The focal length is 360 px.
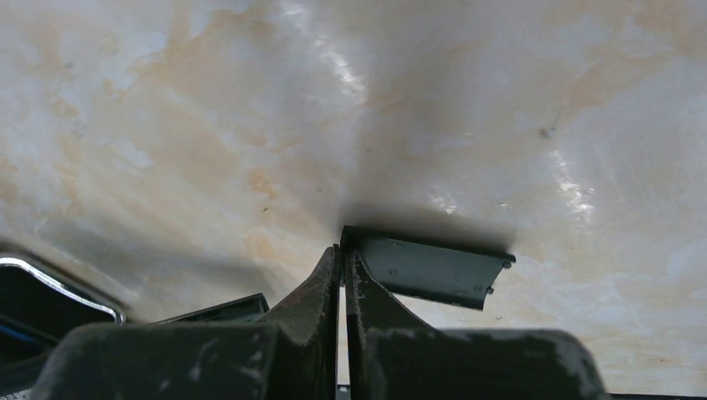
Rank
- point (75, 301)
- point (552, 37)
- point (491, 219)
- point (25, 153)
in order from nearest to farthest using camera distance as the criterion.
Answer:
point (552, 37) < point (491, 219) < point (25, 153) < point (75, 301)

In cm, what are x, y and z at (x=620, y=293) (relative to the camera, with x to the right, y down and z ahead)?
(10.0, 3.4, 13.4)

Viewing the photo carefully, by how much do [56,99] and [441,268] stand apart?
158 mm

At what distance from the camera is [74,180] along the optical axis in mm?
170

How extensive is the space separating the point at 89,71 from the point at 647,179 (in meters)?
0.17

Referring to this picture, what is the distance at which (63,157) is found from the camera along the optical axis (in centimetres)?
15.8

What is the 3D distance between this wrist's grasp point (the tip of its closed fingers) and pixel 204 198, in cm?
6.4

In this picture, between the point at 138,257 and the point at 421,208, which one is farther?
the point at 138,257

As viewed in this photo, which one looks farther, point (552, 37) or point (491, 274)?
point (491, 274)

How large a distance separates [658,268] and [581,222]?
3.5 cm

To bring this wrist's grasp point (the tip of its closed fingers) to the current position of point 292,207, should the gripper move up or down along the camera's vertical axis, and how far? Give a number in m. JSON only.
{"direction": "up", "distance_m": 0.019}

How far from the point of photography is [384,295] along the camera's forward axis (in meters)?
0.09

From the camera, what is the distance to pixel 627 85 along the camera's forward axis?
3.17 inches

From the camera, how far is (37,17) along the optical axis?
0.11 meters

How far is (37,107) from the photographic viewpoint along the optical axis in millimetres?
137

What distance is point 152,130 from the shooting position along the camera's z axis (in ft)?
0.43

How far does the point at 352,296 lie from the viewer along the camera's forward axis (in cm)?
9.4

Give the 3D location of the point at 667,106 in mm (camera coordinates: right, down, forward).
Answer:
(72, -22, 82)

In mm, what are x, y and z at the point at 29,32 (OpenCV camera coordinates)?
(-101, -53, 111)

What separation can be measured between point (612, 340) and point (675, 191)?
0.09m

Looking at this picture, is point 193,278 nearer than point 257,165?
No

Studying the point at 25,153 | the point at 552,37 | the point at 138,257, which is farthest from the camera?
the point at 138,257

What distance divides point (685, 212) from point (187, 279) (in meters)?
0.24

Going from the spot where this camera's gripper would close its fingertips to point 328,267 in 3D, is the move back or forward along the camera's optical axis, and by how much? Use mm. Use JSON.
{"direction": "back", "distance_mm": 36}

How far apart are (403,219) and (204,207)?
0.290 feet

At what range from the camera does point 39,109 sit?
137 millimetres

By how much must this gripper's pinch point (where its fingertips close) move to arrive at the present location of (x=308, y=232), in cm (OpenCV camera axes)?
(-1.5, -0.7, 0.5)
